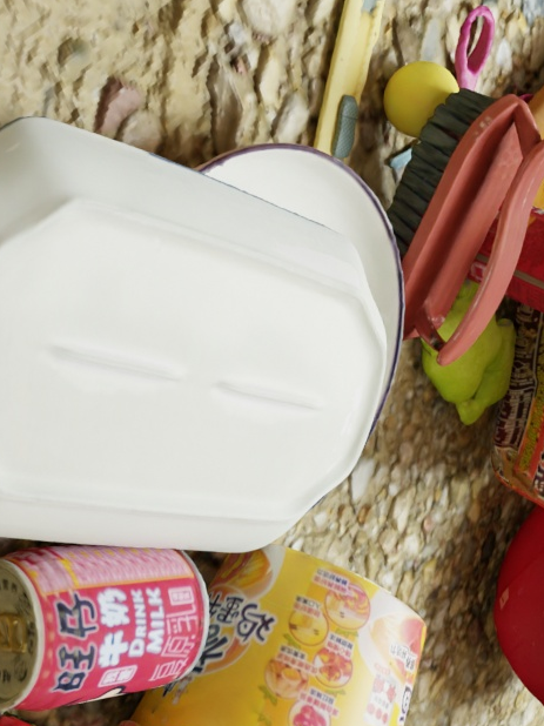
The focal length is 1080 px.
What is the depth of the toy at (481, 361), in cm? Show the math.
Edges: (467, 280), (468, 425)
Actual size: about 9.1 cm
Apparent size = sqrt((468 - 467)^2 + (425 - 280)^2) = 145 px
Distance from the camera = focal length * actual size / apparent size = 1080 * 9.1 / 145 = 67.8 cm
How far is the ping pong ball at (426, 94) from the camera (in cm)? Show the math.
Edges: (442, 65), (390, 123)
Actual size: about 4.1 cm
Apparent size = sqrt((442 - 390)^2 + (123 - 65)^2) = 78 px
Distance from the camera = focal length * actual size / apparent size = 1080 * 4.1 / 78 = 56.8 cm
